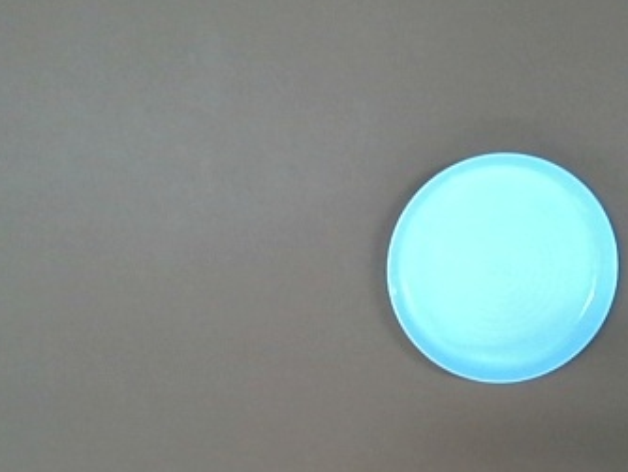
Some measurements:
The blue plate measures 18.4 centimetres across.
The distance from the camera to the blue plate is 59.5 centimetres.
